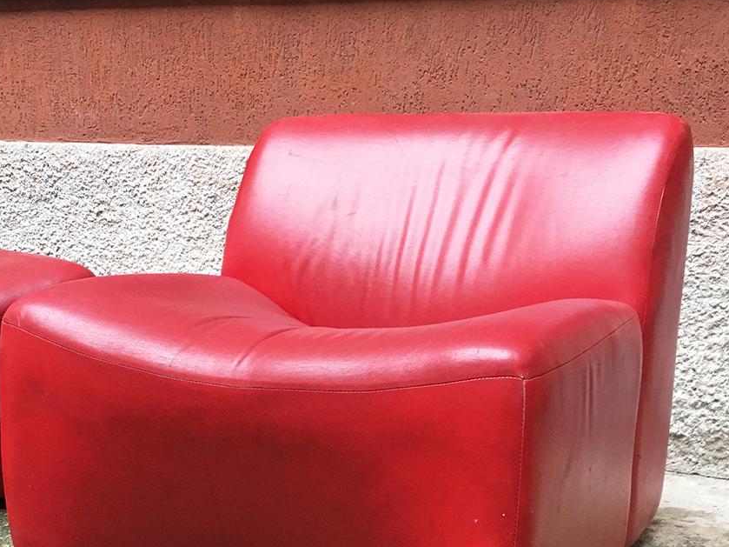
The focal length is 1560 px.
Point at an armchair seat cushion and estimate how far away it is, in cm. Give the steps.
Pixel: (325, 463)
Endpoints: (6, 424), (626, 495)
Size in the image = √((626 - 6)² + (495 - 424)²) = 624 px
Actual size ≈ 80.3 cm
Distance = focal length × actual size / size in the image = 1560 × 80.3 / 624 = 200.8 cm
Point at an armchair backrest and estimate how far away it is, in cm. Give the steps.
Pixel: (474, 230)
Endpoints: (241, 191), (685, 259)
Size in the image = √((685 - 241)² + (259 - 191)²) = 449 px
Actual size ≈ 68.7 cm
Distance = focal length × actual size / size in the image = 1560 × 68.7 / 449 = 238.7 cm
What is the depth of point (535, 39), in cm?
280.4
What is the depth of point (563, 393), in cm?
187.5
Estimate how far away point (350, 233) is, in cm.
246.5
